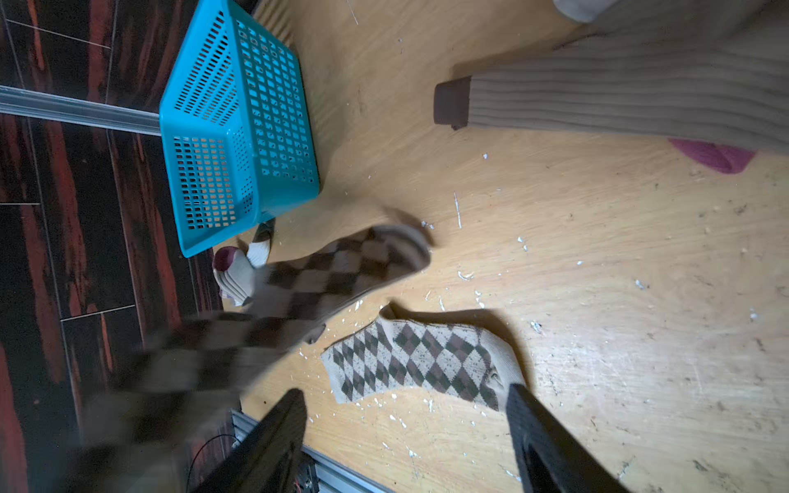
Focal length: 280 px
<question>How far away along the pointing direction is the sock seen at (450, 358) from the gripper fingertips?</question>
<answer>around 14 centimeters</answer>
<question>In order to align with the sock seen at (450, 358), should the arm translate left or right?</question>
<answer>right</answer>
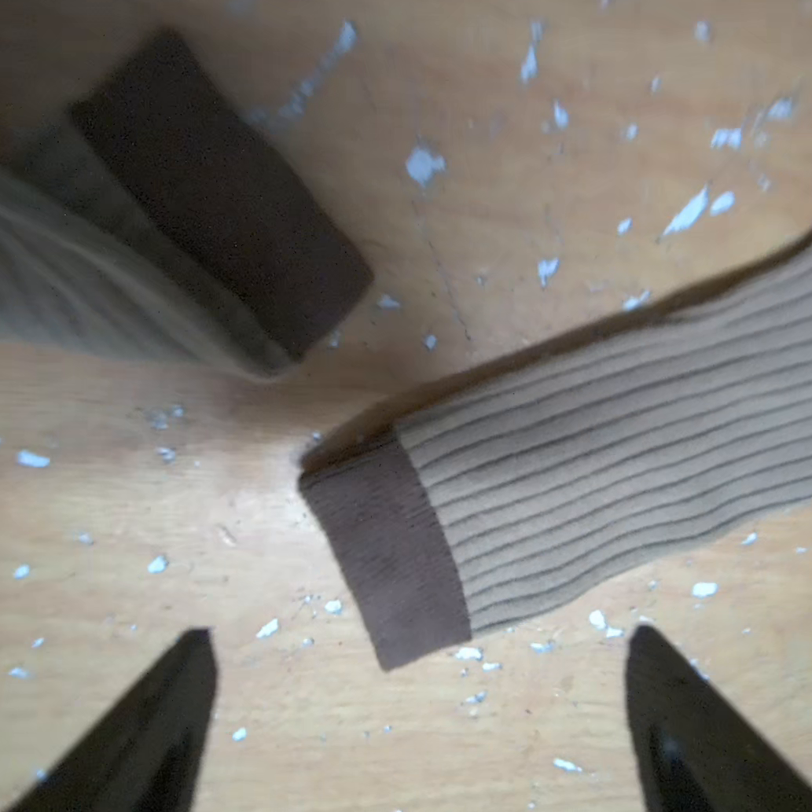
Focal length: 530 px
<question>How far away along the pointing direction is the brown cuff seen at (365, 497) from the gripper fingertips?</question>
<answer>around 5 centimeters</answer>
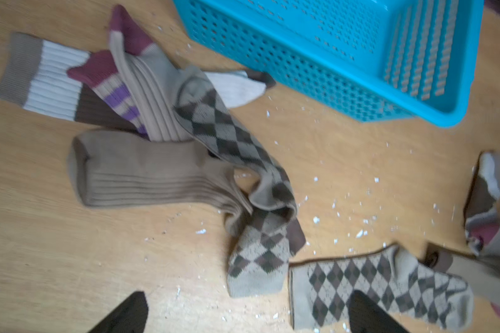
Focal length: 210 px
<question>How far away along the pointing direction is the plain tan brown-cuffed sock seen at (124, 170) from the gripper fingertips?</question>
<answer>around 15 centimeters</answer>
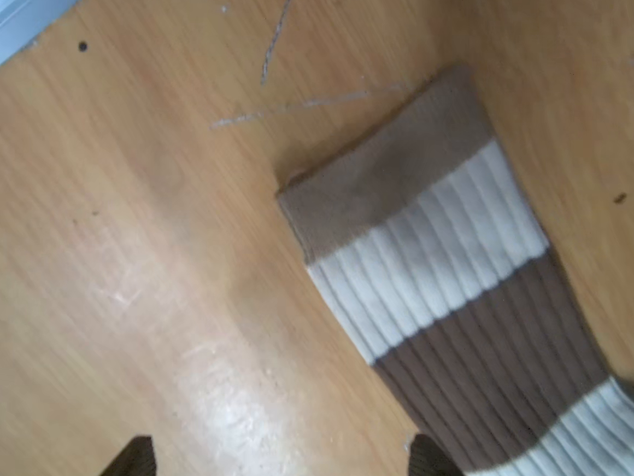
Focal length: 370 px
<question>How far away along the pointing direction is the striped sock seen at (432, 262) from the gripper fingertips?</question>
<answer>around 5 centimeters</answer>
